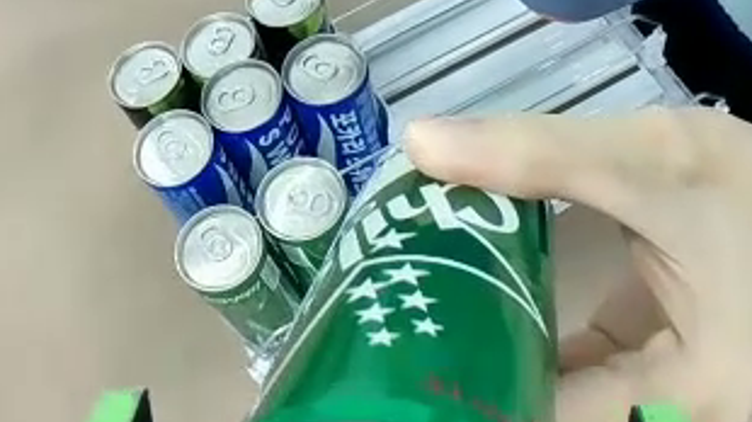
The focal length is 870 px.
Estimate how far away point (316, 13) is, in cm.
57.2
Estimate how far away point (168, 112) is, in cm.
52.5
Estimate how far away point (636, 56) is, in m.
0.653
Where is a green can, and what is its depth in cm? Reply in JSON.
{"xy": [226, 263], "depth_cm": 47.6}
